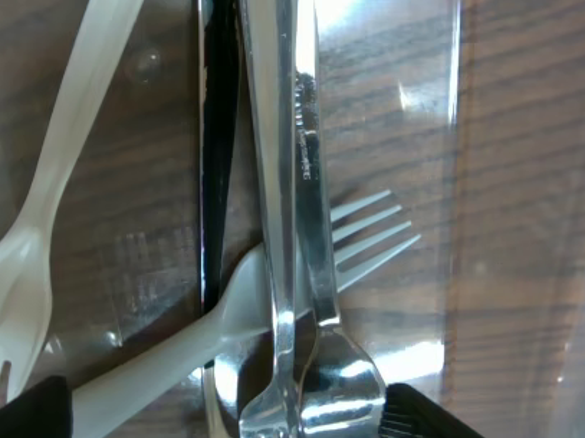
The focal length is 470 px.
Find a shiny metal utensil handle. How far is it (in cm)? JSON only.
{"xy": [315, 227], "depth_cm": 12.5}
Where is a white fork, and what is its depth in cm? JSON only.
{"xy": [109, 398], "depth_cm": 15.5}
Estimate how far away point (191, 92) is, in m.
0.121
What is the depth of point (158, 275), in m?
0.139
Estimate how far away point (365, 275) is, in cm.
14.0
